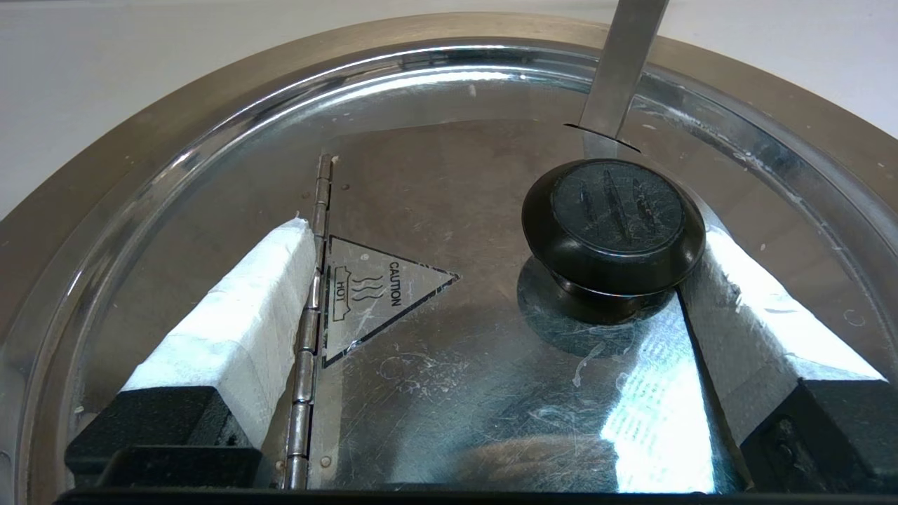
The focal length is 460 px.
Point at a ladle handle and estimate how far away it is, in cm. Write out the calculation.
Pixel: (621, 71)
Edges: (600, 55), (641, 69)
Span in pixels = sqrt((641 - 600)^2 + (69 - 55)^2) = 43 px
True span ≈ 1.4 cm
Depth = focal length * true span / span in pixels = 460 * 1.4 / 43 = 15.0 cm
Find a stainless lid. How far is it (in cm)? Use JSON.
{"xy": [435, 392], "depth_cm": 12.0}
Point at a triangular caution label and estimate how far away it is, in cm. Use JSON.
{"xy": [375, 301], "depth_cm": 13.4}
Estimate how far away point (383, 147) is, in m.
0.17
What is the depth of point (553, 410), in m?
0.12
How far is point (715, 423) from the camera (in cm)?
11.3
